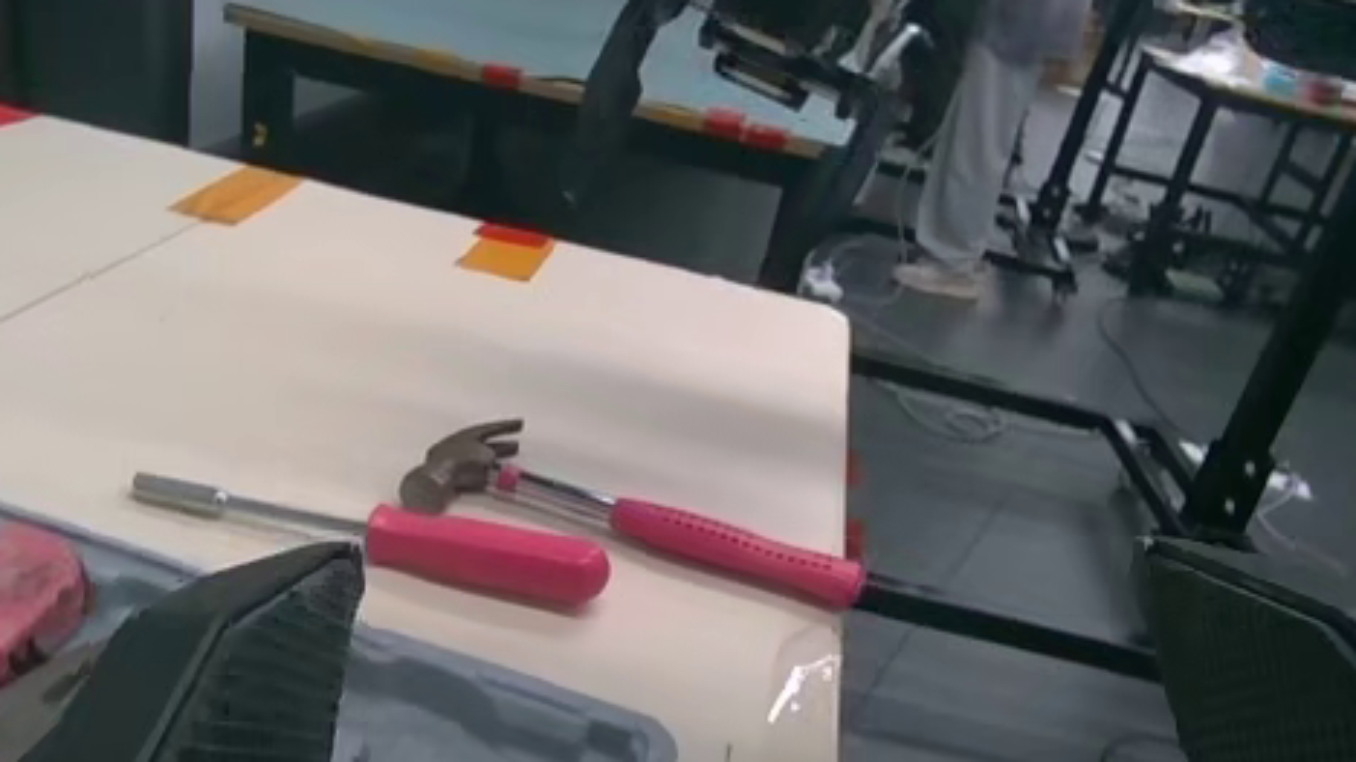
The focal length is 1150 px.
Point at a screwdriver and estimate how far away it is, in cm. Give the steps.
Position in the image: (546, 569)
Edges: (131, 485), (606, 580)
Size in pixels = sqrt((606 - 131)^2 + (580 - 485)^2) = 484 px
True size: about 17.3 cm
Depth = focal length * true size / size in pixels = 1150 * 17.3 / 484 = 41.1 cm
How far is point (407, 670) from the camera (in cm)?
32.8
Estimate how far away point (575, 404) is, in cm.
55.0
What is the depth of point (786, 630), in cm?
42.1
